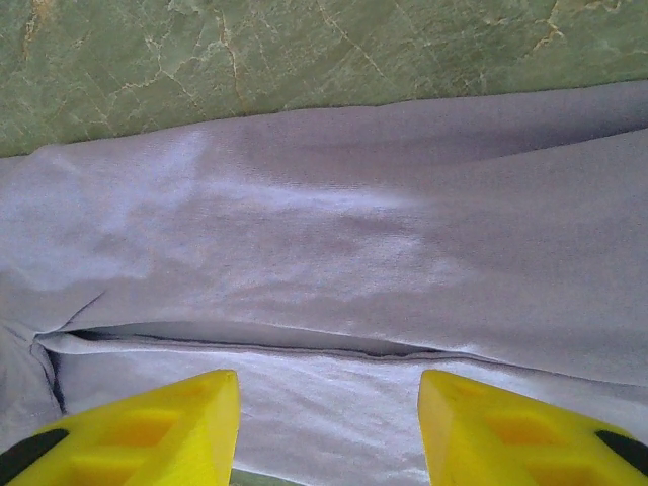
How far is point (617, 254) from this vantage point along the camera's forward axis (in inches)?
5.27

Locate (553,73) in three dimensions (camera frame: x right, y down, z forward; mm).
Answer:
(69, -51, 120)

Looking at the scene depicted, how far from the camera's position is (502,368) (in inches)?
6.48

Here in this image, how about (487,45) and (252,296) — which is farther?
(252,296)

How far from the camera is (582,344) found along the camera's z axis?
0.150 m

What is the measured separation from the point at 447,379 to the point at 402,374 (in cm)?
10.3

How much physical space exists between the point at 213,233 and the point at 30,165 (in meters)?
0.103

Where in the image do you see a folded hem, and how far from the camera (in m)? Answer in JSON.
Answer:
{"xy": [254, 339], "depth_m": 0.203}

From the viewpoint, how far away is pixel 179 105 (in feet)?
0.534

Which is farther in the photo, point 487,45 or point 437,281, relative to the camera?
point 437,281

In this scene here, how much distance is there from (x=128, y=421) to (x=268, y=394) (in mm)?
155

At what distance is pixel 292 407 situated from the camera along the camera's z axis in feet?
0.701

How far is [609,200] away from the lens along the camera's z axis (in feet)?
0.420

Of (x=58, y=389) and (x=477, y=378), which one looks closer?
(x=477, y=378)

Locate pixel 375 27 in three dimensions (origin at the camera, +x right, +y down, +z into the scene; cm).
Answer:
(1.5, -7.0, 12.9)

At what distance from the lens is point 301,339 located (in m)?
0.193

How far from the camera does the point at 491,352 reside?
16.3 centimetres

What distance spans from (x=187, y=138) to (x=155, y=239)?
5.9 cm
